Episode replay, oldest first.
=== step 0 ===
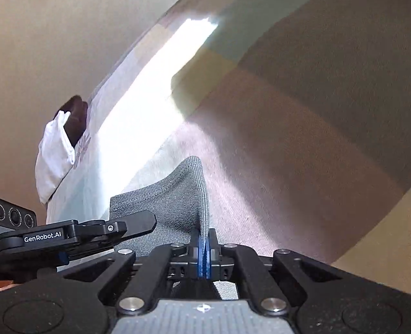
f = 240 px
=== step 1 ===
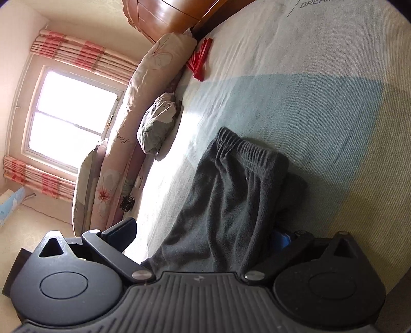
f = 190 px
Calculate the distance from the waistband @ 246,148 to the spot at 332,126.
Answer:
73 millimeters
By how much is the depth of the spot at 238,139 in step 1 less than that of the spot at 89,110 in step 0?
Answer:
558 millimeters
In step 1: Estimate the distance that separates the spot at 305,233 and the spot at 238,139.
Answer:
116 millimeters
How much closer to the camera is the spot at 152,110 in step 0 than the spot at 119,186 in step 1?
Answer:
549 millimeters
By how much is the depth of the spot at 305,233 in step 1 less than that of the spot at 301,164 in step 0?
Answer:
89 millimeters
